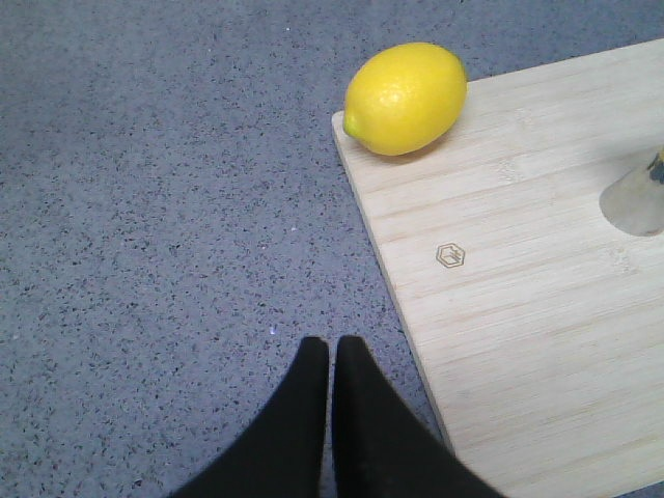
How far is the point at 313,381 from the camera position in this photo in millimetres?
92

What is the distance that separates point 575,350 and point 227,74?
1.087 feet

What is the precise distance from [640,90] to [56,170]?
1.417ft

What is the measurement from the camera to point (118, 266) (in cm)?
33.5

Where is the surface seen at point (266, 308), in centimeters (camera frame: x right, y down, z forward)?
(-4.1, 4.9, 31.4)

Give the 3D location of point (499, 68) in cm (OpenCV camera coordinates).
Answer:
(13.6, -13.0, 42.0)

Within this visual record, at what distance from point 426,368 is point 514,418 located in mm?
48

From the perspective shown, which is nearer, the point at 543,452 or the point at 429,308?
the point at 543,452

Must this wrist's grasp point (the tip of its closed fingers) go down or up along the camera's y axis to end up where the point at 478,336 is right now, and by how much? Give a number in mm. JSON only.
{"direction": "down", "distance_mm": 26}

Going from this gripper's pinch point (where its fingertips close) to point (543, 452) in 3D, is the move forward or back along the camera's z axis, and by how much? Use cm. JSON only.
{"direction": "forward", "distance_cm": 13.1}

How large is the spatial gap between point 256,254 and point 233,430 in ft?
0.355

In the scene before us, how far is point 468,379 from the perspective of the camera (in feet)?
0.878

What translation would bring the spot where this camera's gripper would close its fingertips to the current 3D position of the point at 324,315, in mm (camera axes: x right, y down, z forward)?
(-5, 20, 193)

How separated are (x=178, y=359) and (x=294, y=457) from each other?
249mm

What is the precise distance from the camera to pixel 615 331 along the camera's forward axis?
0.911 ft

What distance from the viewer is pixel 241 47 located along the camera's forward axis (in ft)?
1.478

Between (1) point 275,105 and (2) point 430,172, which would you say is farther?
(1) point 275,105

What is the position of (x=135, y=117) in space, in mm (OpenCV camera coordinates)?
(-157, -88, 409)

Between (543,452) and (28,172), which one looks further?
(28,172)

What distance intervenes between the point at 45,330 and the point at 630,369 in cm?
33.1

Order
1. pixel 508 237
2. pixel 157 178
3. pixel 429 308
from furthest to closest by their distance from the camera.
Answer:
1. pixel 157 178
2. pixel 508 237
3. pixel 429 308

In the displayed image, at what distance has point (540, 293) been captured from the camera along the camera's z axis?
0.292 meters

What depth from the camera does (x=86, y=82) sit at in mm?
434

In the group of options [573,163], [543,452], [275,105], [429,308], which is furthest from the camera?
[275,105]

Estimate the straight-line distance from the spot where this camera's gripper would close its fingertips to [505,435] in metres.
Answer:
0.175

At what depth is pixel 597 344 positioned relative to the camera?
0.274m

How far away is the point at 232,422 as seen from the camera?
279mm
